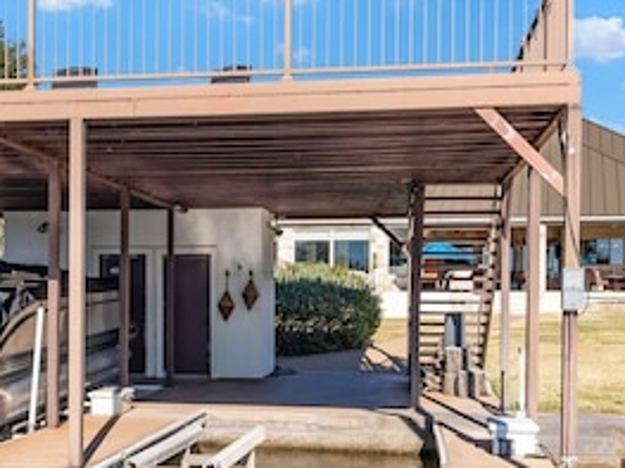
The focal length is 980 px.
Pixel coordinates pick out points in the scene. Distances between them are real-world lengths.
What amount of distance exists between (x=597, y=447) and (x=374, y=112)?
5740 mm

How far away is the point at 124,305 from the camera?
13.4 m

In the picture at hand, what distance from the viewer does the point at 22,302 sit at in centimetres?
1096

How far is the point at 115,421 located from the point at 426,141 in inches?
186

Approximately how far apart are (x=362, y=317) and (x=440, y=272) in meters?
3.38

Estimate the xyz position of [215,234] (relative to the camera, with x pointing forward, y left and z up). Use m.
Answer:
(16.96, 1.70, 0.00)

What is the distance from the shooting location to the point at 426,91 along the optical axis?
328 inches

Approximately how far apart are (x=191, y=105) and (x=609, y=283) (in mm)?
26845

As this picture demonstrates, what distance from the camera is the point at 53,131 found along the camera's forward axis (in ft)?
31.1

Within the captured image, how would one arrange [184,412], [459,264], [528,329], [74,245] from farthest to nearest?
[459,264], [184,412], [528,329], [74,245]

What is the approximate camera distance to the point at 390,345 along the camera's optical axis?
23270 millimetres

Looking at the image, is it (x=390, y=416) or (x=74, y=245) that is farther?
(x=390, y=416)

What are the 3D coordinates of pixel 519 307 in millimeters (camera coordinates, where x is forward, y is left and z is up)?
(30601, -6243, -2279)

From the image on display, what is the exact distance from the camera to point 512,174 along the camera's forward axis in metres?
13.0

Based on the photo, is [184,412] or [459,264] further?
[459,264]

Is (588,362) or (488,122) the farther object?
(588,362)

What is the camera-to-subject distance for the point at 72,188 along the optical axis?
8349 millimetres

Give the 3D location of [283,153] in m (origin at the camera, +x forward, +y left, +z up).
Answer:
(10.94, 0.33, 0.88)

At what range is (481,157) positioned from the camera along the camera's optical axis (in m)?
11.8

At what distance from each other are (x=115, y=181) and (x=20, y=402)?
12.2 feet

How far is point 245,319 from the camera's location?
16.8 meters

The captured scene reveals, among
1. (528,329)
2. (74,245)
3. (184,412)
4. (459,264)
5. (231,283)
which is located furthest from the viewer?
(459,264)

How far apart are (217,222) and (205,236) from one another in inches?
12.7
